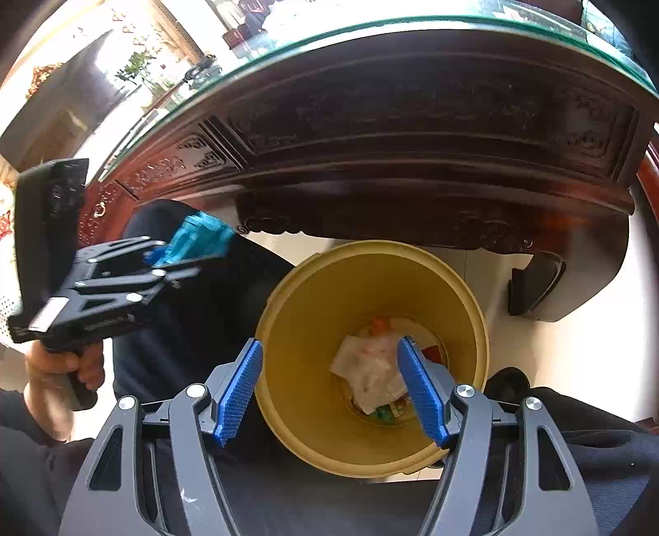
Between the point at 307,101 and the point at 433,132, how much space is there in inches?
4.43

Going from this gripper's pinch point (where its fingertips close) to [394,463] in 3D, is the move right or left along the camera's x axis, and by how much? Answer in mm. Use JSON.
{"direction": "right", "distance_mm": 68}

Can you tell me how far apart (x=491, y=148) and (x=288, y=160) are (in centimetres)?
21.5

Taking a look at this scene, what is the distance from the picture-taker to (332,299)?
408 mm

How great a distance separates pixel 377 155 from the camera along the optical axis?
0.726 feet

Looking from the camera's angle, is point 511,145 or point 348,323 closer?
point 511,145

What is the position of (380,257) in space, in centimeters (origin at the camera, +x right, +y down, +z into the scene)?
(6.7, -2.5, 31.7)

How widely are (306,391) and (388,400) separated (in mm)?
157

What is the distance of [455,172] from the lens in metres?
0.199

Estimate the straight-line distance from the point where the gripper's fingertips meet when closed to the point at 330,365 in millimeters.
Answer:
379

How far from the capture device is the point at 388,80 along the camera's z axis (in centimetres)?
14.3

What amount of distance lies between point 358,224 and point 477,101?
0.684 ft

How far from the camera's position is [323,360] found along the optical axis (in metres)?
0.462

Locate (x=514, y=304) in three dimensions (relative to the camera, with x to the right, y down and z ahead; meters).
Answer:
(0.368, 0.053, 0.401)

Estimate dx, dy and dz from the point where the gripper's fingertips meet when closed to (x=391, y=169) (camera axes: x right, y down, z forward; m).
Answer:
(0.061, -0.142, 0.099)

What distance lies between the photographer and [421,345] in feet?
1.510

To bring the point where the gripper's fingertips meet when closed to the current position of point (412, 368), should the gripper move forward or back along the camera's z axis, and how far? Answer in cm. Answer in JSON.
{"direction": "back", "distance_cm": 2.9}

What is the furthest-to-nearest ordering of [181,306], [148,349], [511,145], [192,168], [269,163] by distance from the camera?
1. [192,168]
2. [269,163]
3. [181,306]
4. [148,349]
5. [511,145]

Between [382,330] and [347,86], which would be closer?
[347,86]

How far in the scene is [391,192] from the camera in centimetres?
25.1

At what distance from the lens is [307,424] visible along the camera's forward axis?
0.309m

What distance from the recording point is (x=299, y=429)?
0.282 metres

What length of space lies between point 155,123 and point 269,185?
0.628 ft

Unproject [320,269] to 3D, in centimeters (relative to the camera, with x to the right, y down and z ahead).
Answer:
(-1.1, -1.1, 34.0)

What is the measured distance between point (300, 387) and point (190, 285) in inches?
11.37

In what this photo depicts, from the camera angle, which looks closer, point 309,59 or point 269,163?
point 309,59

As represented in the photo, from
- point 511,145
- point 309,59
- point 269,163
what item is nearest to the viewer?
point 309,59
